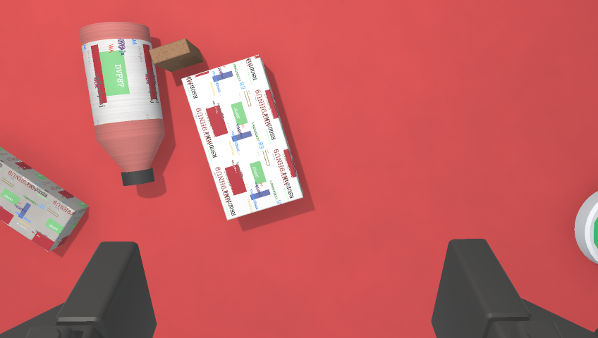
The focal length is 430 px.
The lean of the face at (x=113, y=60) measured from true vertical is 79 degrees.
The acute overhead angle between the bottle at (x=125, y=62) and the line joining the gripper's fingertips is 83 degrees.
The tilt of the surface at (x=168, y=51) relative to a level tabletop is 0 degrees.
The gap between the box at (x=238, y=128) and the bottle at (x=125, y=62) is 1 inch.
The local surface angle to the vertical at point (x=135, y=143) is 49 degrees.
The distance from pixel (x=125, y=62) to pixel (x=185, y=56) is 2 inches.
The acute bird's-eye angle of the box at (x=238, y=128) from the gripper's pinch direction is 73 degrees.
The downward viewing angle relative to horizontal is 85 degrees.
